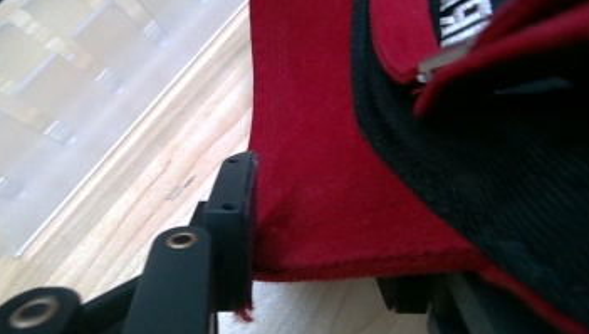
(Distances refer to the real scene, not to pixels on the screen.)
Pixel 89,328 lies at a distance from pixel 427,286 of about 6.8 centimetres.
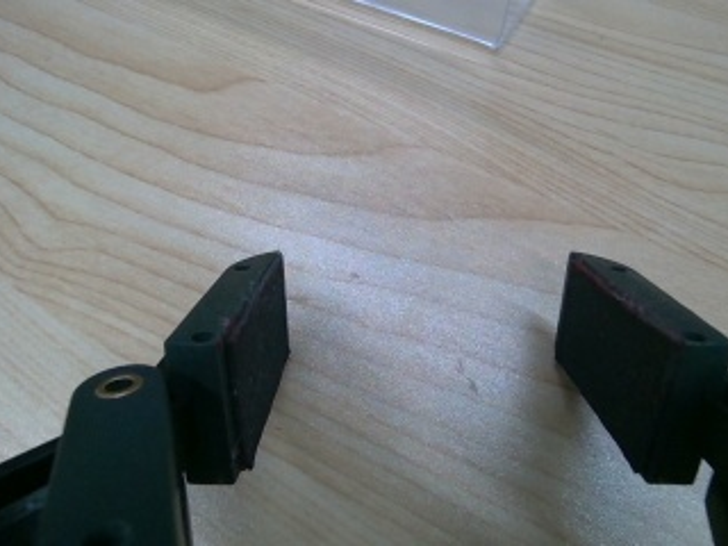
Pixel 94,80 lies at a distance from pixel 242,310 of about 11.9 centimetres.
